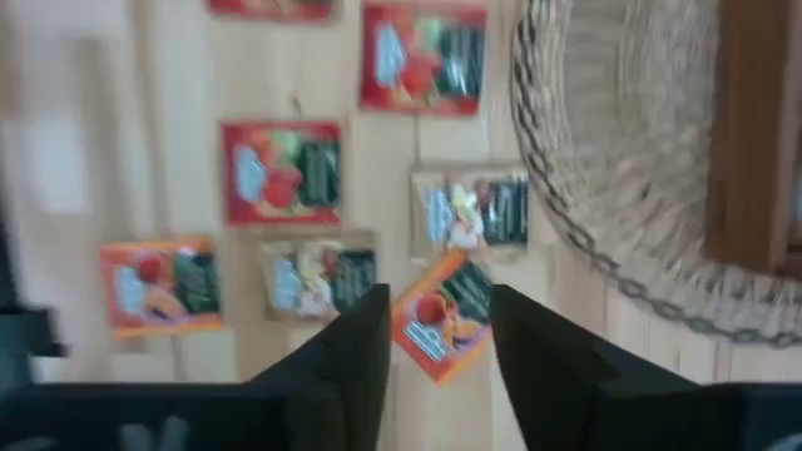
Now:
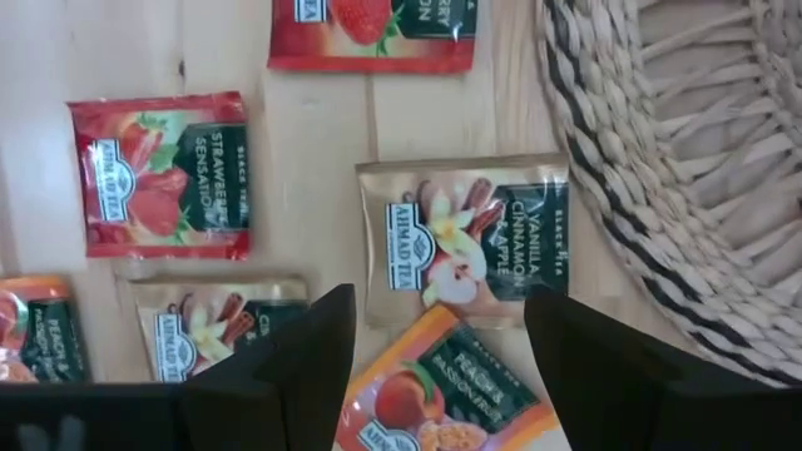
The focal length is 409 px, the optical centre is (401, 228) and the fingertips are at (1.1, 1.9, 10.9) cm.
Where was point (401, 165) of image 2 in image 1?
[435, 169]
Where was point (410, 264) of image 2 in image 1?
[440, 226]
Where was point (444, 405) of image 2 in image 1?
[457, 308]
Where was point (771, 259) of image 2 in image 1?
[630, 222]
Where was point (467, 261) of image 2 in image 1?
[473, 224]
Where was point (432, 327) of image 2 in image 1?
[452, 263]
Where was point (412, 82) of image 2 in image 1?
[443, 121]
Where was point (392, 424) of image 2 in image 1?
[426, 321]
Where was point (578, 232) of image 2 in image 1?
[533, 207]
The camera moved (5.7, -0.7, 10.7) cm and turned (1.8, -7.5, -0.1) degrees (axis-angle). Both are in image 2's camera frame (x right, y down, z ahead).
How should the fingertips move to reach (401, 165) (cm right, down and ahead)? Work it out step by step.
In image 1: (435, 169)
Lens distortion: small
With the camera's turn undone = (435, 169) rotated by (-1.8, 7.5, 0.1) degrees = (490, 181)
Parallax in x = 490 - 401 = 89 px
Pixels from centre = 490 - 401 = 89 px
Depth = (focal length * move right - pixels from centre * move ahead) / parallax = (409 * 5.7 - 89 * 10.7) / 89 = (2331.3 - 952.3) / 89 = 1379 / 89 = 15.5 cm
Right of the camera = (x - centre x) * depth / focal length = (401 - 401) * 15.5 / 409 = 0.0 cm
Down from the camera = (y - centre y) * depth / focal length = (165 - 228) * 15.5 / 409 = -2.4 cm
Offset = (right, down, depth) - fingertips = (0.0, -2.4, 15.5) - (1.1, 1.9, 10.9) = (-1.1, -4.3, 4.6) cm
Would the fingertips close on that exact spot? no
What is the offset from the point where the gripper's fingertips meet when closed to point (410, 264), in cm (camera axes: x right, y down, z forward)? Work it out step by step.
In image 1: (440, 226)
Lens distortion: small
With the camera's turn undone = (440, 226) rotated by (-1.8, 7.5, 0.1) degrees = (495, 239)
Parallax in x = 495 - 410 = 85 px
Pixels from centre = 495 - 401 = 94 px
Depth = (focal length * move right - pixels from centre * move ahead) / parallax = (409 * 5.7 - 94 * 10.7) / 85 = (2331.3 - 1005.8) / 85 = 1325.5 / 85 = 15.6 cm
Right of the camera = (x - centre x) * depth / focal length = (410 - 401) * 15.6 / 409 = 0.3 cm
Down from the camera = (y - centre y) * depth / focal length = (264 - 228) * 15.6 / 409 = 1.4 cm
Offset = (right, down, depth) - fingertips = (0.3, 1.4, 15.6) - (1.1, 1.9, 10.9) = (-0.8, -0.5, 4.7) cm
Would the fingertips close on that exact spot? no
